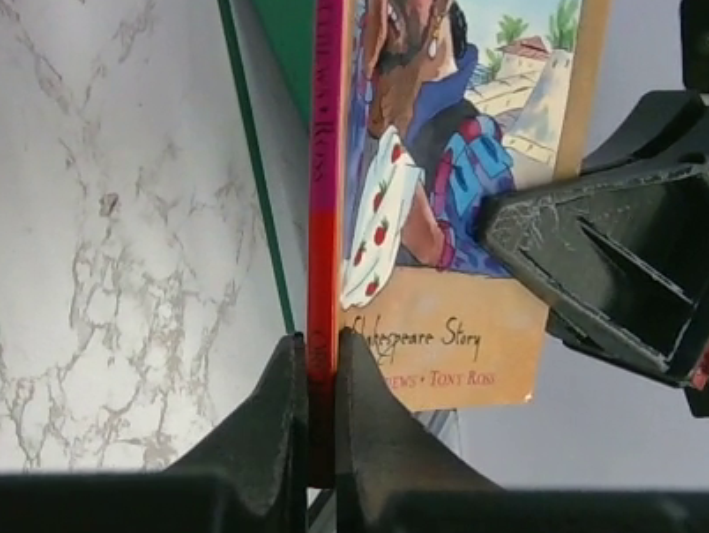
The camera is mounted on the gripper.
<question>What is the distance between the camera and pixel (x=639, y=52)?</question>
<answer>About 0.58 m</answer>
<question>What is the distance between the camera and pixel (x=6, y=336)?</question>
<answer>About 0.23 m</answer>
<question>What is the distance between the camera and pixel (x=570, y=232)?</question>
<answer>About 0.20 m</answer>
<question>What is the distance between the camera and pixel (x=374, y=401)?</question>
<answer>About 0.10 m</answer>
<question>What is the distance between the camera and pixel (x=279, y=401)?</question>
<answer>About 0.10 m</answer>
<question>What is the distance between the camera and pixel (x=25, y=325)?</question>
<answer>About 0.24 m</answer>
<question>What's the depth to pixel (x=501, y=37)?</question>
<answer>About 0.18 m</answer>
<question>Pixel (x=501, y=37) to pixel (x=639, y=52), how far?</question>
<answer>About 0.46 m</answer>
